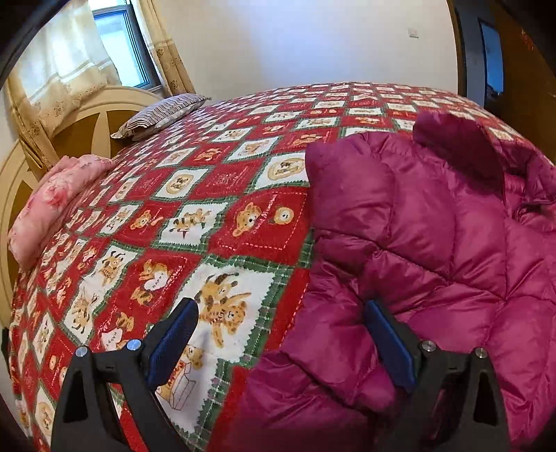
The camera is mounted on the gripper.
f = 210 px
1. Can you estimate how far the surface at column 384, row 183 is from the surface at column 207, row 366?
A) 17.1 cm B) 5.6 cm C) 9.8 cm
A) 17.1 cm
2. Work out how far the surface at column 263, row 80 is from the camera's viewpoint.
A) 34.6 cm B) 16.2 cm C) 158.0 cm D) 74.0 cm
C) 158.0 cm
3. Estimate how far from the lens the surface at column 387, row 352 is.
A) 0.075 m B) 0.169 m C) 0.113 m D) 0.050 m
A) 0.075 m
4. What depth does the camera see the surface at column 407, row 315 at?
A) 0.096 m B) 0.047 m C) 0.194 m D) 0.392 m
A) 0.096 m
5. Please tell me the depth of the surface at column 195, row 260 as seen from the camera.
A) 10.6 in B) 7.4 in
B) 7.4 in
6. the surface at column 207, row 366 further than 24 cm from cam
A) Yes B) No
B) No
